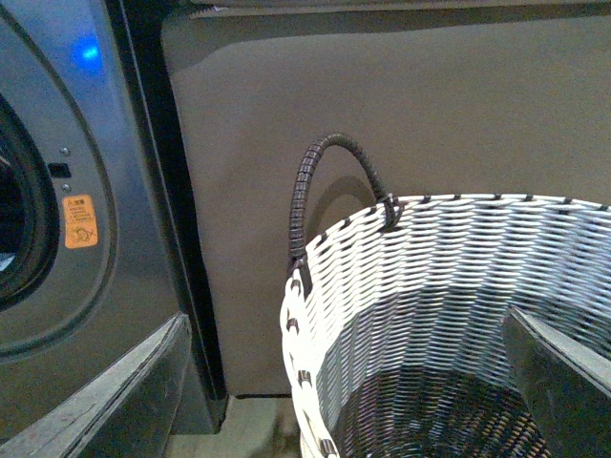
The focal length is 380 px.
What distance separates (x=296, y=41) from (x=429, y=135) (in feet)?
0.508

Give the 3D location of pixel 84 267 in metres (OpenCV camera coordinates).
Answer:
(-0.255, 0.039, 0.435)

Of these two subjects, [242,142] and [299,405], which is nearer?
[299,405]

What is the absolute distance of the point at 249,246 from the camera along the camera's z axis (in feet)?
1.455

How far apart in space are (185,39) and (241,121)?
0.084m

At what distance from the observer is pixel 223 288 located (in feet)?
1.564

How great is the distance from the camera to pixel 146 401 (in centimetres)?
7.7

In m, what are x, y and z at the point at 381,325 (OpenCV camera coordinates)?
(0.091, 0.111, 0.458)

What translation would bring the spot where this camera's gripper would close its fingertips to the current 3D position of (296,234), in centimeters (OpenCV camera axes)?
(-1.4, -2.2, 16.9)

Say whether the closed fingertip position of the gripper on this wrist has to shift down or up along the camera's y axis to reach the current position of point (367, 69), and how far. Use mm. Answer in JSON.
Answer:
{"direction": "up", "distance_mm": 172}

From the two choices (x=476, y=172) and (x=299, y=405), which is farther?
(x=476, y=172)

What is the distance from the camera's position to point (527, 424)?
0.085 metres

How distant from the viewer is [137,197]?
1.278ft

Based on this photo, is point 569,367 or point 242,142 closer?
point 569,367

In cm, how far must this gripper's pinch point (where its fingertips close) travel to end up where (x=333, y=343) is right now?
29.8

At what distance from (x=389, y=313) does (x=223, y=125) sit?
11.12 inches

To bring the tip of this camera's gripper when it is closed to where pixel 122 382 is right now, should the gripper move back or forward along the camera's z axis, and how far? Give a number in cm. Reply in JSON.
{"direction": "back", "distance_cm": 2.9}

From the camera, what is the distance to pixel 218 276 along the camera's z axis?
0.468m

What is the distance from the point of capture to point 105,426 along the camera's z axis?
6.5cm

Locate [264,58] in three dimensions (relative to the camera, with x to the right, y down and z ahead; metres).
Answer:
(-0.037, -0.157, 0.340)

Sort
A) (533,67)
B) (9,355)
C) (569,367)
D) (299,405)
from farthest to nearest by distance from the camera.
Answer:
1. (9,355)
2. (533,67)
3. (299,405)
4. (569,367)

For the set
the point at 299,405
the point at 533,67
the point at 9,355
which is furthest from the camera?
the point at 9,355

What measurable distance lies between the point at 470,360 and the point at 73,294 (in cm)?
51.1

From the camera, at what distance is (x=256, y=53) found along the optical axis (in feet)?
1.108

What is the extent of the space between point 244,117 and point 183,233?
15.8 centimetres

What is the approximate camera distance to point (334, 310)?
367 mm

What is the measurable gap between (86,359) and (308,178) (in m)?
0.436
